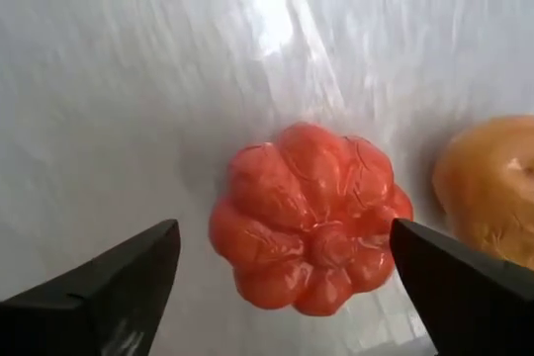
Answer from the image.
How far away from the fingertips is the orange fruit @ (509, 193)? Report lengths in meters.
0.099
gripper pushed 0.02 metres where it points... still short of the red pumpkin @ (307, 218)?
No.
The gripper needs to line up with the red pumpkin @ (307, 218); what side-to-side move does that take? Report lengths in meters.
right: 0.009
